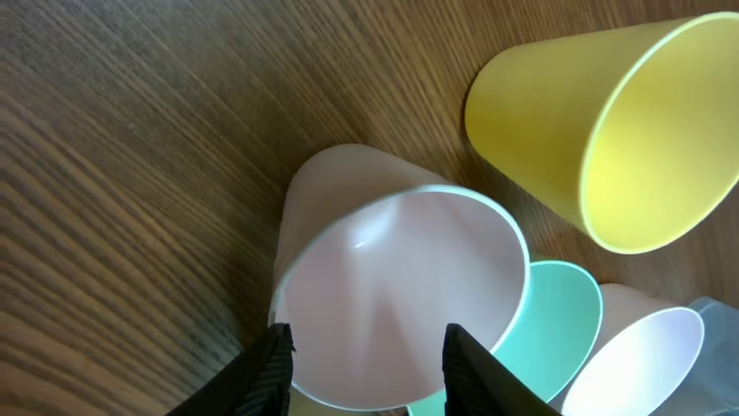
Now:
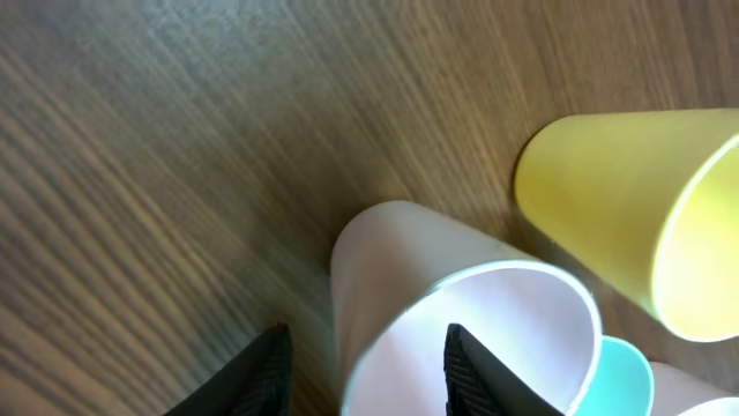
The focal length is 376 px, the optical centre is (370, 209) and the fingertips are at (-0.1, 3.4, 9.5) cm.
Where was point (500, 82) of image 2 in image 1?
[441, 13]
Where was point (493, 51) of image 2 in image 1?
out of view
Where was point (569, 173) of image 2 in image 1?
[510, 103]
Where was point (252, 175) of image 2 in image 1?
[192, 128]
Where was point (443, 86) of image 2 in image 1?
[382, 21]
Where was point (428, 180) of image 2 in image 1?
[377, 122]
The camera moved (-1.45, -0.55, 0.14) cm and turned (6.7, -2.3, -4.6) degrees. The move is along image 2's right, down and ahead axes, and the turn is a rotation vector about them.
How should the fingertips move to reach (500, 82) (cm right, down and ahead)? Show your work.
Match in image 1: (441, 13)
Lens distortion: small
With the camera's turn undone = (441, 13) rotated by (-6.7, 2.3, 4.6) degrees = (466, 71)
Shift in x = 466 - 500 = -34 px
Pixels from centre = 466 - 370 = 96 px
Depth = (focal length × move right - pixels from centre × move ahead) / shift = (376 × (-1.45) - 96 × 0.14) / (-34) = (-545.2 - 13.44) / (-34) = -558.64 / (-34) = 16.4 cm
Right of the camera = (x - centre x) × depth / focal length = (500 - 370) × 16.4 / 376 = 5.7 cm
Down from the camera = (y - centre y) × depth / focal length = (82 - 209) × 16.4 / 376 = -5.5 cm
From the fingertips = (right, down, depth) - fingertips = (5.7, -5.5, 16.4) - (-0.1, 3.4, 9.5) = (5.8, -8.9, 6.9) cm
Between the fingers? no
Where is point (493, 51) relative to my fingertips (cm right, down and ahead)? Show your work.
Match in image 1: out of view, so can't triangulate
Estimated depth ≈ 16.0 cm
Right of the camera = (x - centre x) × depth / focal length = (493 - 370) × 16.0 / 376 = 5.2 cm
Down from the camera = (y - centre y) × depth / focal length = (51 - 209) × 16.0 / 376 = -6.7 cm
From the fingertips = (right, down, depth) - fingertips = (5.2, -6.7, 16.0) - (-0.1, 3.4, 9.5) = (5.3, -10.1, 6.5) cm
Between the fingers? no
